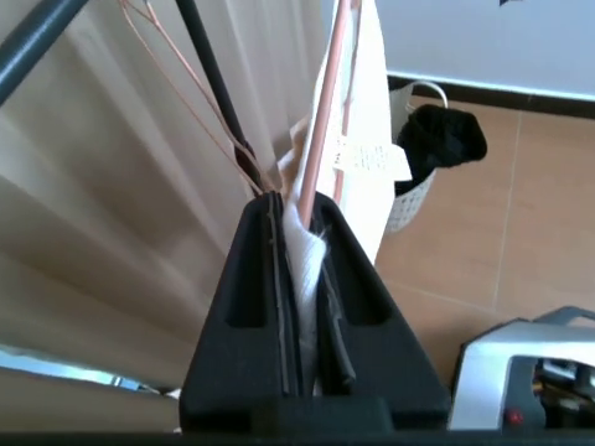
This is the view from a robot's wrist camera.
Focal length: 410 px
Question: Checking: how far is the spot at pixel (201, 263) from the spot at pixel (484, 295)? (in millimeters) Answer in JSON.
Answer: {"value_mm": 894}

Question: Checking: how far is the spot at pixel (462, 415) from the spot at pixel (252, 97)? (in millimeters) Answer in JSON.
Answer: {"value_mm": 947}

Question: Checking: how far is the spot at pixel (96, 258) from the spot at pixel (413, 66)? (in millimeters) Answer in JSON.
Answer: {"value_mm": 1422}

